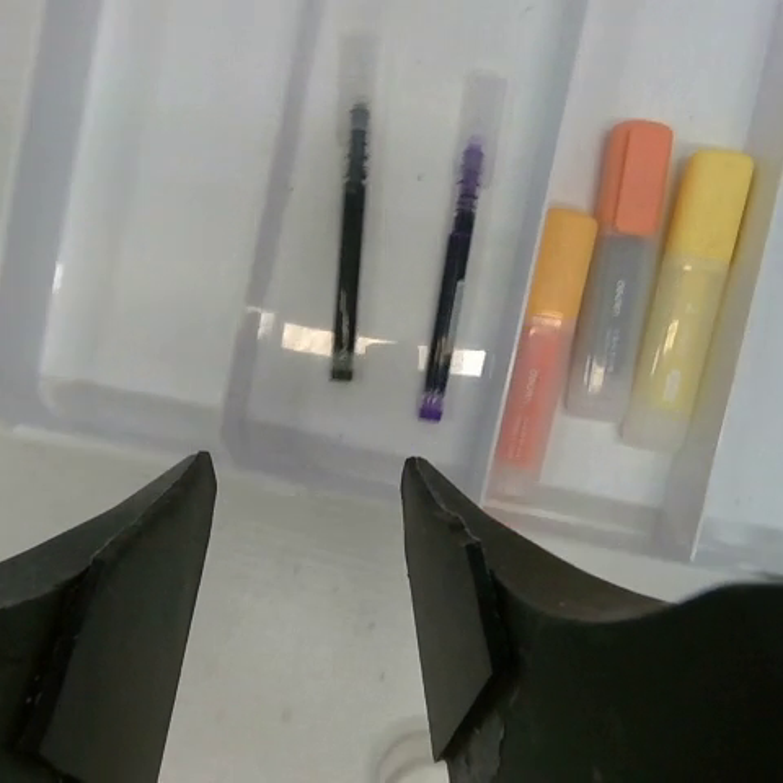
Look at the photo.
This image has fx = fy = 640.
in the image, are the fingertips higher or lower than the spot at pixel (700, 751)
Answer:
Higher.
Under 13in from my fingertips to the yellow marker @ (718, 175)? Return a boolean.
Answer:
True
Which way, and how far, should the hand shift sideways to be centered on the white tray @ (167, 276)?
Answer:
2.6in to the left.
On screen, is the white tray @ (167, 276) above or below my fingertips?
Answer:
Above.
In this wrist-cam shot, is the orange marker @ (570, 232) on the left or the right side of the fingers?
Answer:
Right.
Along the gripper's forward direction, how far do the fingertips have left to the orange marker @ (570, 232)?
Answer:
4.8in.
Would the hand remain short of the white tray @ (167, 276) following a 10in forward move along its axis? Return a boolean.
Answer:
False
